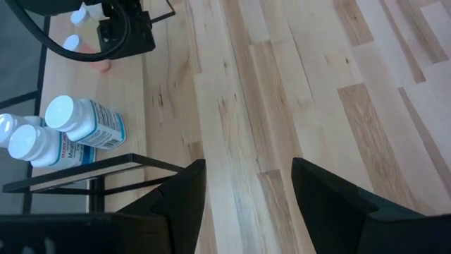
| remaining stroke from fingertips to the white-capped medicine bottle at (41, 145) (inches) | 5.2 |
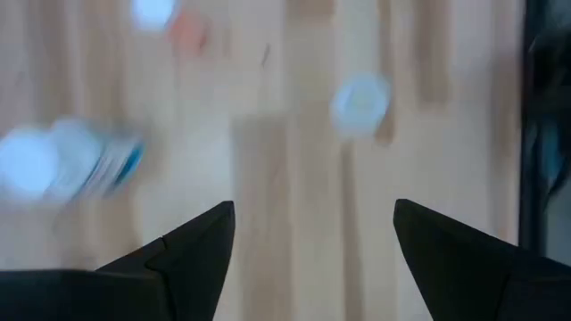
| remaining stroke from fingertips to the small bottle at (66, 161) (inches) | 2.5 |
